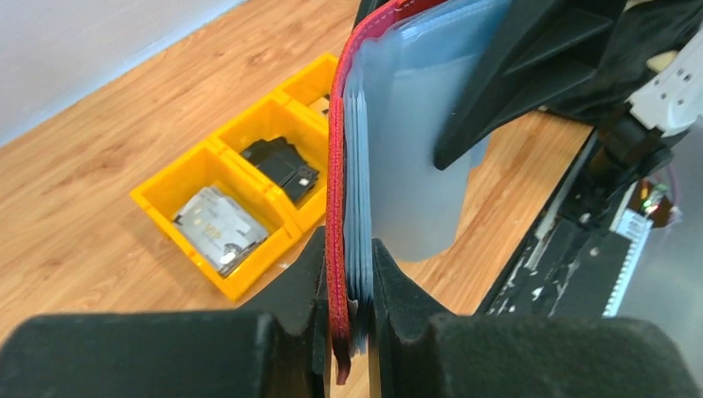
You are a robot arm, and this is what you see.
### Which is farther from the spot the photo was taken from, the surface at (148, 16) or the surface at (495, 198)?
The surface at (148, 16)

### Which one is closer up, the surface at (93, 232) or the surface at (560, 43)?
The surface at (560, 43)

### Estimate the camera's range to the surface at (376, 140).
13.6 cm

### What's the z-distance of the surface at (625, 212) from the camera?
58.9 cm

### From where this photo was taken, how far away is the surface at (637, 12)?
51.9 cm

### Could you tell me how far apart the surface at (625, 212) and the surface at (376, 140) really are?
60.1 cm

